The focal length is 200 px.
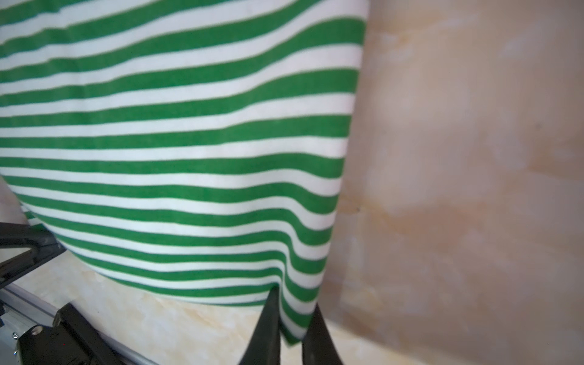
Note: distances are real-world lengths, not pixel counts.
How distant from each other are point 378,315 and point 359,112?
78 millimetres

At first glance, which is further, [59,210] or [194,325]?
[194,325]

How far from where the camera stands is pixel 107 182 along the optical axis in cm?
9.2

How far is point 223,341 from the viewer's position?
0.126 metres

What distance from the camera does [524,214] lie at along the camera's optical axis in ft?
0.197

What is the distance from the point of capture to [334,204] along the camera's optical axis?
6.7 centimetres

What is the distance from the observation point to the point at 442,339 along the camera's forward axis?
80mm

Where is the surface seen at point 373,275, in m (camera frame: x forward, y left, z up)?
(0.081, -0.033, -0.035)

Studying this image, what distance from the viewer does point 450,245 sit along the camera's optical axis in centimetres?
6.9

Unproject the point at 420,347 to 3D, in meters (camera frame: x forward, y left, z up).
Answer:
(0.084, -0.054, -0.064)

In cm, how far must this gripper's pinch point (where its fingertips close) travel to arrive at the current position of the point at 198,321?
7.3

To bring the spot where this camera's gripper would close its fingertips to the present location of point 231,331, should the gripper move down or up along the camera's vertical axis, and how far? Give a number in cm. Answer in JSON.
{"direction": "down", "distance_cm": 3.2}

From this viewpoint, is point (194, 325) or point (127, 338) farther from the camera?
point (127, 338)

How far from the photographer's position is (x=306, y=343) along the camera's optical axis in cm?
6.6

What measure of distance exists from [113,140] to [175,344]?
14.0 centimetres

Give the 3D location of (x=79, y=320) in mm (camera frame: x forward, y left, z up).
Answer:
(182, 188, -115)

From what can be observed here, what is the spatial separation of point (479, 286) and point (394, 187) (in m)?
0.044

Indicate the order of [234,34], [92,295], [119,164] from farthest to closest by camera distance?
1. [92,295]
2. [119,164]
3. [234,34]

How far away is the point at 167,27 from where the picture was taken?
0.062 meters

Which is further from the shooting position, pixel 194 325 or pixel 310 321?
pixel 194 325

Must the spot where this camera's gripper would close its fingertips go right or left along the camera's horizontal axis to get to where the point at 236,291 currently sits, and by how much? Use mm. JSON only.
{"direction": "left", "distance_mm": 25}

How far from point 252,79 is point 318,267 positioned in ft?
0.202

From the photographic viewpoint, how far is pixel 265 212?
0.078 metres

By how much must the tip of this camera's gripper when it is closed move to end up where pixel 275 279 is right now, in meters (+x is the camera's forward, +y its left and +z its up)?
(-0.003, 0.005, 0.010)

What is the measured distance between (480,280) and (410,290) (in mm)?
22

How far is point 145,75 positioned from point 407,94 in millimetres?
85

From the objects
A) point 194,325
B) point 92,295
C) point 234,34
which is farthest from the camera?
point 92,295
